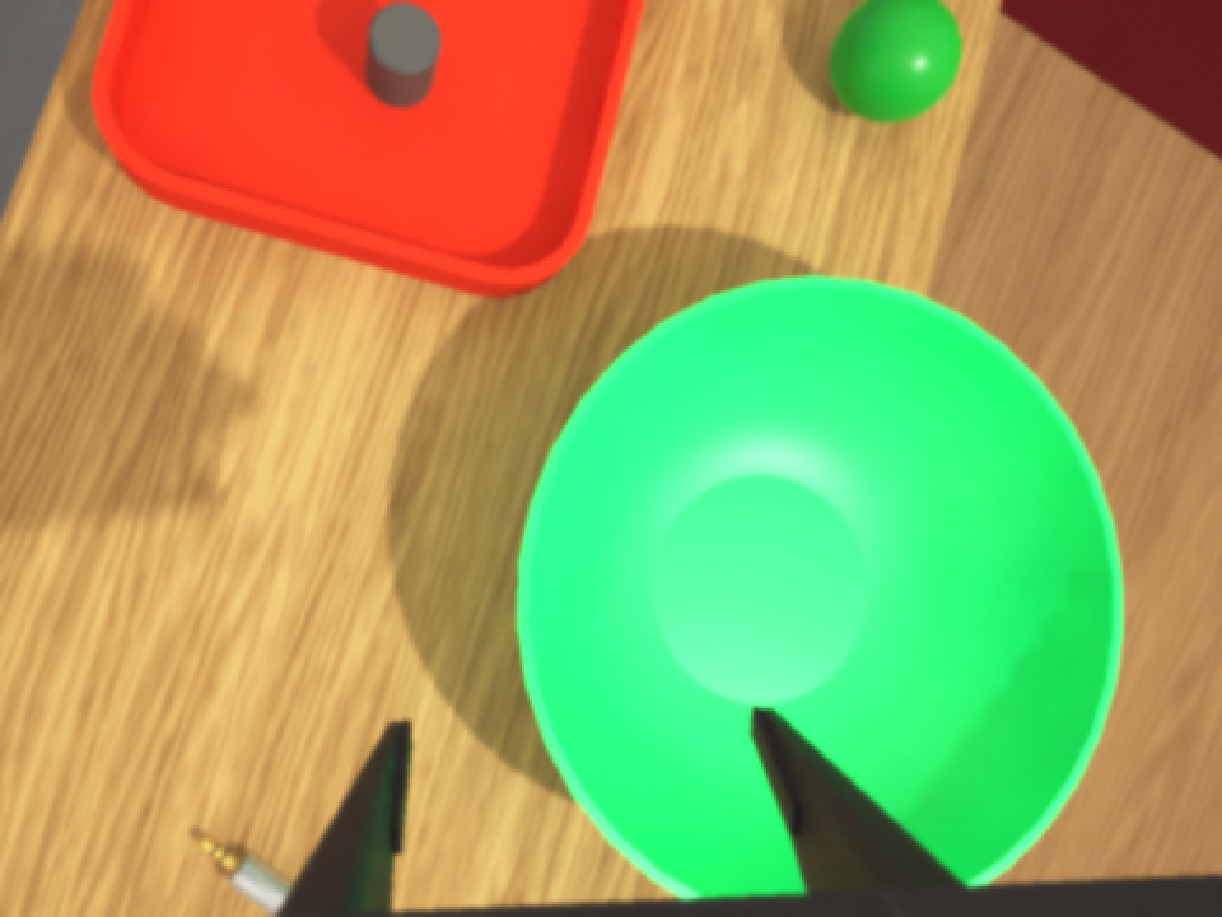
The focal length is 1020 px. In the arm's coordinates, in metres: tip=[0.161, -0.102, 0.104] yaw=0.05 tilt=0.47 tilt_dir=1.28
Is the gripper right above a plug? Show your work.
Plug: at (250, 877)
Spot straight below the gripper: (463, 636)
Error right in the image ~ -0.066 m
Error up in the image ~ -0.066 m
Image right, in the arm's axes = (cos(yaw), sin(yaw)) = (cos(0.05), sin(0.05)) = (0.999, 0.050)
Image up, in the arm's axes = (-sin(yaw), cos(yaw)) = (-0.050, 0.999)
Move = error right * image right + error up * image up = -0.066 * (0.999, 0.050) + (-0.066) * (-0.050, 0.999) = (-0.063, -0.069) m
Target = tip + move = (0.161, -0.102) + (-0.063, -0.069) = (0.098, -0.171) m
Length of the move = sqrt((-0.063)**2 + (-0.069)**2) = 0.093 m
Lined up (within 0.02 m)? 0.093 >= 0.02, so no
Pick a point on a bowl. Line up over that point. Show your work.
Bowl: at (818, 584)
Spot straight below the gripper: (463, 636)
Error right in the image ~ 0.123 m
Error up in the image ~ 0.011 m
Image right, in the arm's axes = (cos(yaw), sin(yaw)) = (cos(0.05), sin(0.05)) = (0.999, 0.050)
Image up, in the arm's axes = (-sin(yaw), cos(yaw)) = (-0.050, 0.999)
Move = error right * image right + error up * image up = 0.123 * (0.999, 0.050) + 0.011 * (-0.050, 0.999) = (0.122, 0.017) m
Target = tip + move = (0.161, -0.102) + (0.122, 0.017) = (0.283, -0.085) m
Length of the move = sqrt(0.122**2 + 0.017**2) = 0.123 m
Lined up before moving (within 0.02 m)? 0.123 >= 0.02, so no
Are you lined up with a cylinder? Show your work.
Cylinder: at (403, 54)
Spot straight below the gripper: (463, 636)
Error right in the image ~ -0.016 m
Error up in the image ~ 0.177 m
Image right, in the arm's axes = (cos(yaw), sin(yaw)) = (cos(0.05), sin(0.05)) = (0.999, 0.050)
Image up, in the arm's axes = (-sin(yaw), cos(yaw)) = (-0.050, 0.999)
Move = error right * image right + error up * image up = -0.016 * (0.999, 0.050) + 0.177 * (-0.050, 0.999) = (-0.025, 0.176) m
Target = tip + move = (0.161, -0.102) + (-0.025, 0.176) = (0.136, 0.074) m
Length of the move = sqrt((-0.025)**2 + 0.176**2) = 0.178 m
Lined up (within 0.02 m)? 0.178 >= 0.02, so no
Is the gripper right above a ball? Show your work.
Ball: at (894, 59)
Spot straight below the gripper: (463, 636)
Error right in the image ~ 0.142 m
Error up in the image ~ 0.181 m
Image right, in the arm's axes = (cos(yaw), sin(yaw)) = (cos(0.05), sin(0.05)) = (0.999, 0.050)
Image up, in the arm's axes = (-sin(yaw), cos(yaw)) = (-0.050, 0.999)
Move = error right * image right + error up * image up = 0.142 * (0.999, 0.050) + 0.181 * (-0.050, 0.999) = (0.133, 0.188) m
Target = tip + move = (0.161, -0.102) + (0.133, 0.188) = (0.294, 0.086) m
Length of the move = sqrt(0.133**2 + 0.188**2) = 0.230 m
Lined up (within 0.02 m)? 0.230 >= 0.02, so no
